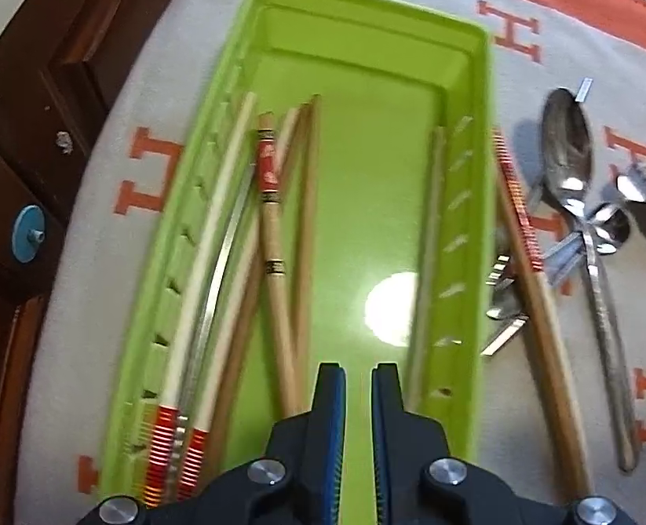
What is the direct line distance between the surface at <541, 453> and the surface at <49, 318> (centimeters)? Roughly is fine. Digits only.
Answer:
22
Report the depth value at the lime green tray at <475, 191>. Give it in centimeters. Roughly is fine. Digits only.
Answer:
18
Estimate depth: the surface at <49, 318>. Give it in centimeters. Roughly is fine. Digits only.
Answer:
18
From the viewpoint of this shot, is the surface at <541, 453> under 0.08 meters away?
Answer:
No
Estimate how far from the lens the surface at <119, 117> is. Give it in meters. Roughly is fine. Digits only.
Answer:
0.21
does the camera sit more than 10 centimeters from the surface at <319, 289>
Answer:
Yes
